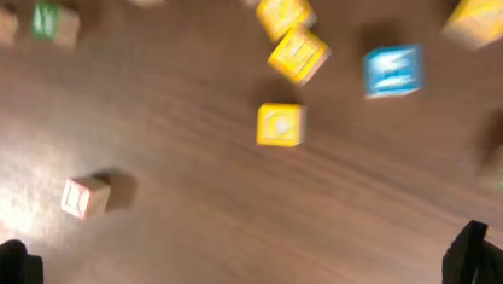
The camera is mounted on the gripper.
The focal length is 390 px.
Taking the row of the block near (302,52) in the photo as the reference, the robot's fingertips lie below it.
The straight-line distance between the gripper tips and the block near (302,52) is 22.8 centimeters.
